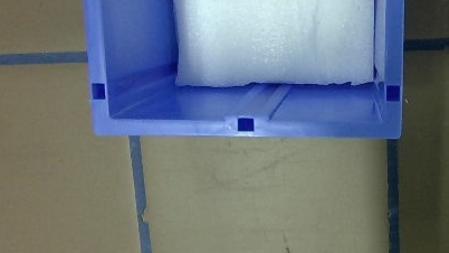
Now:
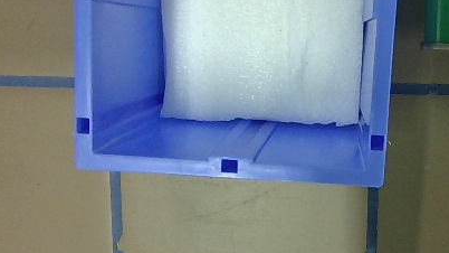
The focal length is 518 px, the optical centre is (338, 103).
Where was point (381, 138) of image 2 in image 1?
[397, 88]
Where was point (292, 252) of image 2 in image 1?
[314, 215]
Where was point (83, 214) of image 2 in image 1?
[106, 187]
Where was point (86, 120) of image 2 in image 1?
[101, 85]
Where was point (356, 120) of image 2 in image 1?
[371, 78]
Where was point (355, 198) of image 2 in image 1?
[375, 158]
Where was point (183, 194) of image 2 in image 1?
[203, 162]
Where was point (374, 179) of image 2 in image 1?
[392, 131]
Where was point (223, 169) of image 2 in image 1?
[240, 128]
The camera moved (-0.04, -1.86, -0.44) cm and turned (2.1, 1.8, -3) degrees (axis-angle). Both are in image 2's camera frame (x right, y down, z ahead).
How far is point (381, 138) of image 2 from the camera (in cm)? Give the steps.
Same point in image 1: (397, 88)
Lens distortion: small
Without the rotation = (397, 88) rotated by (-2.1, -1.8, 3) degrees = (381, 110)
Disparity in y = 110 − 138 = -28 px
Pixels from centre = 110 − 103 = 7 px
Depth = (focal length × move down − pixels from centre × move ahead) ÷ disparity = (518 × (-1.86) − 7 × (-0.44)) ÷ (-28) = (-963.48 − (-3.08)) ÷ (-28) = -960.4 ÷ (-28) = 34.3 cm
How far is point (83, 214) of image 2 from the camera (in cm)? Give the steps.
Same point in image 1: (106, 187)
Lens distortion: small
Without the rotation = (106, 187) rotated by (-2.1, -1.8, 3) degrees = (80, 195)
Disparity in y = 195 − 214 = -19 px
Pixels from centre = 195 − 103 = 92 px
Depth = (focal length × move down − pixels from centre × move ahead) ÷ disparity = (518 × (-1.86) − 92 × (-0.44)) ÷ (-19) = (-963.48 − (-40.48)) ÷ (-19) = -923 ÷ (-19) = 48.6 cm
